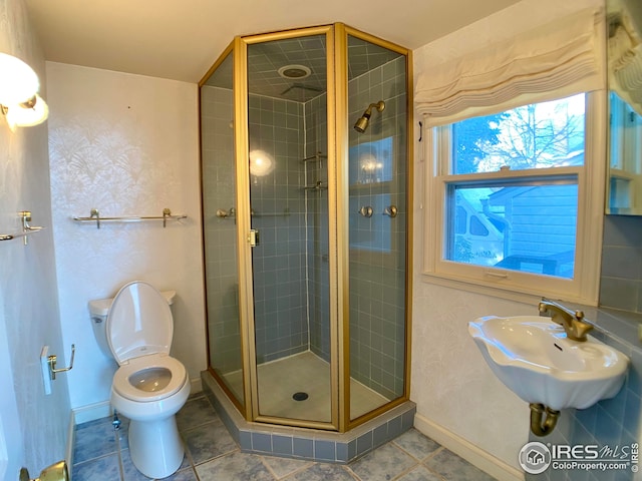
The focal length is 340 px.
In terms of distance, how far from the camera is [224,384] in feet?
7.92

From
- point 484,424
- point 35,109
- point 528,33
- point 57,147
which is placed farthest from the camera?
point 57,147

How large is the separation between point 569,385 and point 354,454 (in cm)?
134

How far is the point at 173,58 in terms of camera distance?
82.8 inches

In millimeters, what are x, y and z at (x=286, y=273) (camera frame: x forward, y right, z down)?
(2545, -260, 245)

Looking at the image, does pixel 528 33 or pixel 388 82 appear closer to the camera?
pixel 528 33

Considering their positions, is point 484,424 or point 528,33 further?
point 484,424

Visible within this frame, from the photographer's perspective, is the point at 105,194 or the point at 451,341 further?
the point at 105,194

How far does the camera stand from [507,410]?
1690mm

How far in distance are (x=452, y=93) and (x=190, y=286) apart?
2.19 meters

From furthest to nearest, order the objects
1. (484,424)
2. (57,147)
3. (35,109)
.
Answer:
(57,147) > (484,424) > (35,109)

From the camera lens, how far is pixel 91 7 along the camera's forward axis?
1562 mm

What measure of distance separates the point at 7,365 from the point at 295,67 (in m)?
1.91

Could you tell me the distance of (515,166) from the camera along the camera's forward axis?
1.63 m

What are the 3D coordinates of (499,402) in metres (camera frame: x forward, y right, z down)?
(1.72, 0.90, 0.82)

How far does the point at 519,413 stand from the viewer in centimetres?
164

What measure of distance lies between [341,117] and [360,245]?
73 centimetres

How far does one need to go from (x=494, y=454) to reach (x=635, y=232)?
1280 millimetres

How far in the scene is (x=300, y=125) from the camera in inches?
94.9

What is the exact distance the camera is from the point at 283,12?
162cm

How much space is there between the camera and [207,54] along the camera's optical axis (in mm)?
2064

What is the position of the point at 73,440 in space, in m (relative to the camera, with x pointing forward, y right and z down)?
(2.05, -1.49, 1.21)

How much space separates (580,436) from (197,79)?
2861 mm
